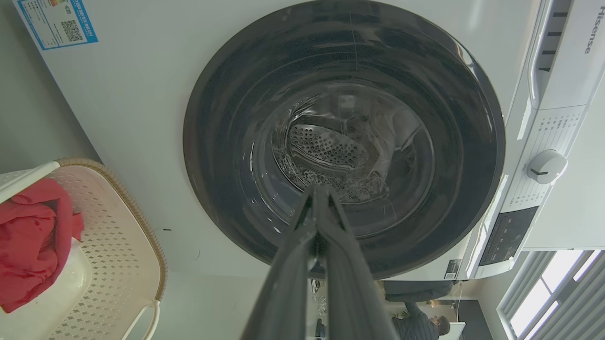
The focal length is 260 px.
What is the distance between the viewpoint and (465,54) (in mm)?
301

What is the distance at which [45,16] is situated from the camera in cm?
37.3

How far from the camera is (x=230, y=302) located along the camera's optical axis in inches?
42.18

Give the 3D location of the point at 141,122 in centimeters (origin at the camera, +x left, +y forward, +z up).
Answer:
(26.0, 42.9, 7.7)

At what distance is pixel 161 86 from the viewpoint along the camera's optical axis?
0.395 m

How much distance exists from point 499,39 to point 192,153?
441mm

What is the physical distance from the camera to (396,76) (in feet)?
1.075

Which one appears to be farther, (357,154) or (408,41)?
(357,154)

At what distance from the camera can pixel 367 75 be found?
33.8cm

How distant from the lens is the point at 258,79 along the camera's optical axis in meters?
0.357

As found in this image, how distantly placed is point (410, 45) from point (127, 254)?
21.64 inches

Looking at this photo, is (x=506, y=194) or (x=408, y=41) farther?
(x=506, y=194)

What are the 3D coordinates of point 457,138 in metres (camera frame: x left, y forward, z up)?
(-0.210, 0.334, 0.043)

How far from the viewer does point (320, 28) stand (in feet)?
1.022

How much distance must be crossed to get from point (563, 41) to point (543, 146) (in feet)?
0.546

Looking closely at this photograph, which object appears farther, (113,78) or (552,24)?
(113,78)

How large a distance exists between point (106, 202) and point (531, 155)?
2.203 feet

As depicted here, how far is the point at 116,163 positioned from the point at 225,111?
26.2cm

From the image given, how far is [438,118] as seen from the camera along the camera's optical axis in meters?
0.336

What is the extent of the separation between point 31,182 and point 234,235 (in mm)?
283

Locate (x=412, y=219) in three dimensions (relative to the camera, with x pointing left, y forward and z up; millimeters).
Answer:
(-193, 434, -87)
